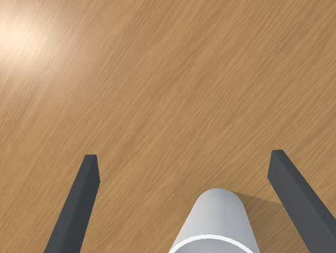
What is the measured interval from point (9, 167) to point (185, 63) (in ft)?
0.85

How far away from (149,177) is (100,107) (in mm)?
97

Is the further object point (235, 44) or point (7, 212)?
point (7, 212)

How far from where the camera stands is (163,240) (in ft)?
1.11

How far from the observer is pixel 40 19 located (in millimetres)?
321

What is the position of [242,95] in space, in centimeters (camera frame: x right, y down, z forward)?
(7.5, -3.1, 29.0)

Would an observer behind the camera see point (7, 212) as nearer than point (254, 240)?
No

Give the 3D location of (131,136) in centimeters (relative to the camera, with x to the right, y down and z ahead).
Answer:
(-4.2, 1.1, 32.3)

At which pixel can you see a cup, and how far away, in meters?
(216, 223), 0.220 meters

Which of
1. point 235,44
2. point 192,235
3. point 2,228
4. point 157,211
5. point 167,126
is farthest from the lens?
point 2,228

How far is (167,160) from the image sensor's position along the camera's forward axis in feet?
1.05

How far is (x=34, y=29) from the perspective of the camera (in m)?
0.32

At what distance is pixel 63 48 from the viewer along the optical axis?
0.32 metres

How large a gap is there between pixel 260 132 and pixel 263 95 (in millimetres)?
38

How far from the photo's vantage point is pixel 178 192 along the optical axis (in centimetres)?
32.3

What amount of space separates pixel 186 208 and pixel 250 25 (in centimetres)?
20.5

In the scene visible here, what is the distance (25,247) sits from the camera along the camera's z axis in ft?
1.26

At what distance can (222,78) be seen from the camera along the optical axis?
291mm
